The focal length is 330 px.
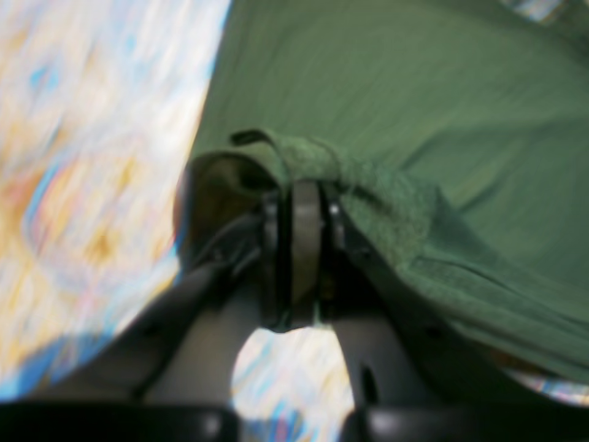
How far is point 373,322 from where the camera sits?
0.074 metres

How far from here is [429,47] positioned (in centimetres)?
32.8

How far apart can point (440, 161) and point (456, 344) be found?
0.264 meters

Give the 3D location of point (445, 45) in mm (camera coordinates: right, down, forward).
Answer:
(153, -178, 335)

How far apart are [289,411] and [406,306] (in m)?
0.168

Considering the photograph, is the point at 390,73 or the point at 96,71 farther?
the point at 390,73

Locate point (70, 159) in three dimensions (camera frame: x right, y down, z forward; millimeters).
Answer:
(-134, -37, 202)

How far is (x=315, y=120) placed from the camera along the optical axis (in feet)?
0.884

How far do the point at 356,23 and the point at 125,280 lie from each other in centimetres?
28.9

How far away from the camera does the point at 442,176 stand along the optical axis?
290 mm

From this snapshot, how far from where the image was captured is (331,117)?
0.275 metres

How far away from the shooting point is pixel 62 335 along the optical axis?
0.179m

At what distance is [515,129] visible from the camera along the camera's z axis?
1.075ft

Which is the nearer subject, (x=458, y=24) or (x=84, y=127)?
(x=84, y=127)

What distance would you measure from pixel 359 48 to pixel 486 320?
24.9cm

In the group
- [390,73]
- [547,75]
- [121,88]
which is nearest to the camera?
[121,88]

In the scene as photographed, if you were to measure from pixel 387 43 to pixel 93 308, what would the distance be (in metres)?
0.320

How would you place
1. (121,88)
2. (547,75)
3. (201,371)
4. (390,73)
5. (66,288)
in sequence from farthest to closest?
(547,75) > (390,73) > (121,88) > (66,288) > (201,371)

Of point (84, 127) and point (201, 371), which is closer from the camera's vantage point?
point (201, 371)

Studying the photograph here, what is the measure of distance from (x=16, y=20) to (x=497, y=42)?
1.406 ft

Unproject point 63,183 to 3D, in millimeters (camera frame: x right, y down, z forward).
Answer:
(-135, -22, 197)

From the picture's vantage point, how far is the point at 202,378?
2.83 inches

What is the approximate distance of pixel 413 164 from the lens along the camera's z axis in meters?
0.282
